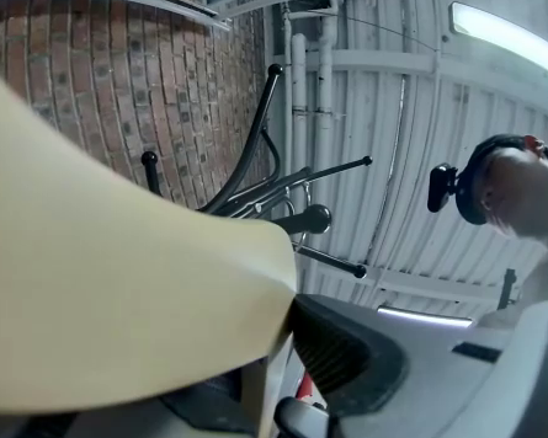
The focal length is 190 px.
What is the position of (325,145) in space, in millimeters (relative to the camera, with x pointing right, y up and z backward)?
(357, 499, -1187)

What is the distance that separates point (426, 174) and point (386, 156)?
15.48 inches

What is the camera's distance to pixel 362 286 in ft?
7.363

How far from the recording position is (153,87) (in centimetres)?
48.8

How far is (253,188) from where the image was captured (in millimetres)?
304

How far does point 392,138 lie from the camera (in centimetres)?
130.7

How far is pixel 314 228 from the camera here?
0.140 meters

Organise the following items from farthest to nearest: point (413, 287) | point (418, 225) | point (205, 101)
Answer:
1. point (413, 287)
2. point (418, 225)
3. point (205, 101)

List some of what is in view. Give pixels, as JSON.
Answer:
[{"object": "pale wooden hanger", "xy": [60, 256]}]

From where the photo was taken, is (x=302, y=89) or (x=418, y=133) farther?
(x=418, y=133)

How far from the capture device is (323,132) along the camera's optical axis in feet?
3.719

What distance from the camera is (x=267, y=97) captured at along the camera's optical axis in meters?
0.230

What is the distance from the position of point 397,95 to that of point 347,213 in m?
1.174

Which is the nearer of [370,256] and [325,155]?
[325,155]

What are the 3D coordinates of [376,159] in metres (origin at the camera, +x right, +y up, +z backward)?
(0.895, 0.510, -1.451)

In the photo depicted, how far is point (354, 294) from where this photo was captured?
238.5 centimetres

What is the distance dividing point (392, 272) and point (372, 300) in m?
0.617

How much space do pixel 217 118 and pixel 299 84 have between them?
2.017ft
